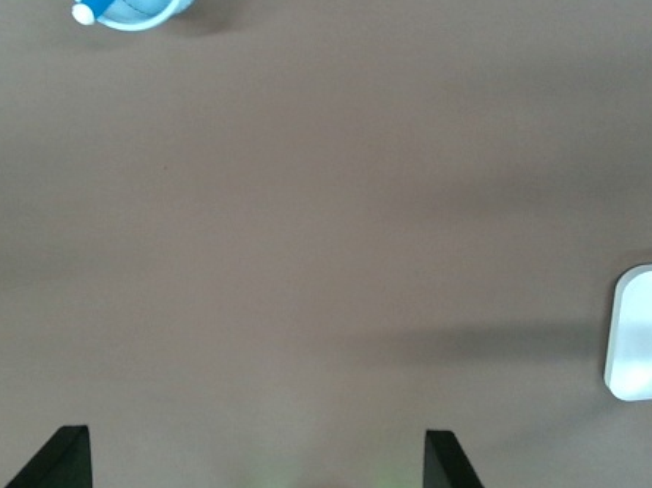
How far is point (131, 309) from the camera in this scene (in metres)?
0.614

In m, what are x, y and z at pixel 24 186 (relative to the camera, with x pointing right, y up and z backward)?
(-0.302, 0.057, -0.551)

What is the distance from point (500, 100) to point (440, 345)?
274 millimetres

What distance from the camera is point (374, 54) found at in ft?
1.675

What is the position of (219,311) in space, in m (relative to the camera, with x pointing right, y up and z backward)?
(-0.117, -0.074, -0.618)

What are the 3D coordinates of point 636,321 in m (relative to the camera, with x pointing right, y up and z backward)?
(0.334, -0.083, -0.623)

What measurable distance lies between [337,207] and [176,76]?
7.79 inches

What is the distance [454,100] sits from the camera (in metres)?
0.530

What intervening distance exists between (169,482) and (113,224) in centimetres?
36.1

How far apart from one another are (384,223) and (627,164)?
0.243m

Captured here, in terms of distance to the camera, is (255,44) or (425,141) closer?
(255,44)

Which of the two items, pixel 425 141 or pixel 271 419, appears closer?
pixel 425 141

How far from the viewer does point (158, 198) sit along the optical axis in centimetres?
56.1

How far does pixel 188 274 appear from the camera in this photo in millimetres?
598

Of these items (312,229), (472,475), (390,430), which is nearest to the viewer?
(472,475)

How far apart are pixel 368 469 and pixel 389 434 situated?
2.45 inches

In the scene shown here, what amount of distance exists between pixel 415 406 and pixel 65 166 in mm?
471

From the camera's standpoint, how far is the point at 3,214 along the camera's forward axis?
0.562 m

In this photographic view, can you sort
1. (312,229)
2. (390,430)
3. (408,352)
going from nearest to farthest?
(312,229)
(408,352)
(390,430)

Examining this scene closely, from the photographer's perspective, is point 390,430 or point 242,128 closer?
point 242,128

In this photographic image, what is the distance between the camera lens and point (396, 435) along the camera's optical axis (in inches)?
27.54

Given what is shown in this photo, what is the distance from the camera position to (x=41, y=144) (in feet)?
1.752

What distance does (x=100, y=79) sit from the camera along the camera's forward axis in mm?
511
